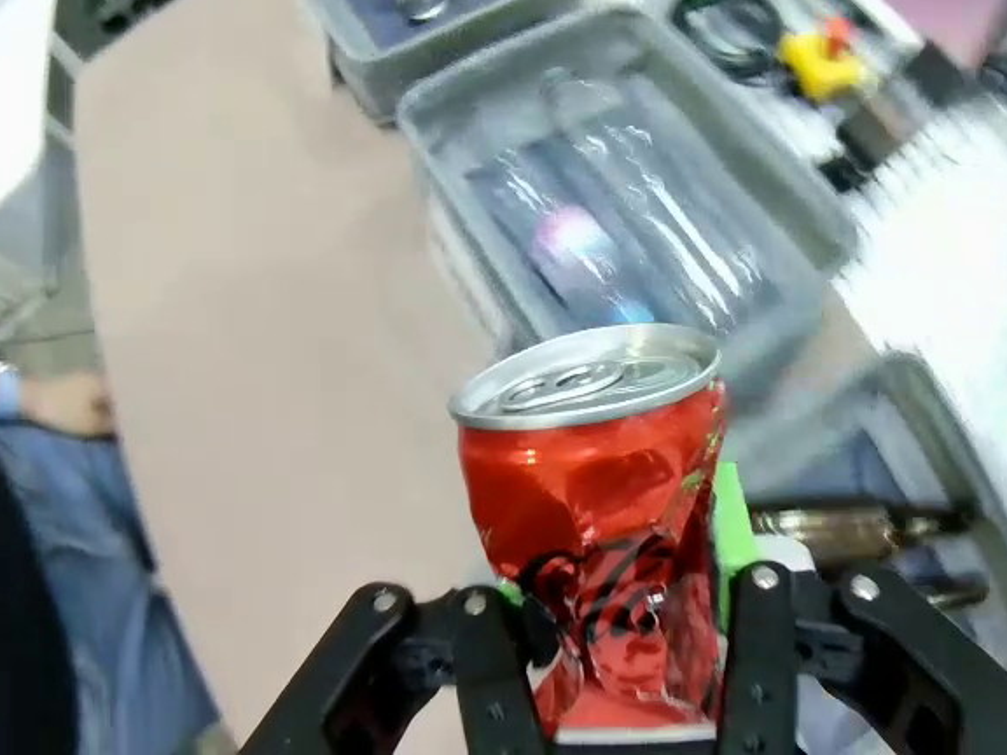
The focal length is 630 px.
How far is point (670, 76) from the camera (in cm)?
47.1
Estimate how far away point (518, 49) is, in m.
0.45
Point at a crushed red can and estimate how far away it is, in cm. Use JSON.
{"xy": [595, 430], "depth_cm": 11.0}
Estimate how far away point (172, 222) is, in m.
0.53
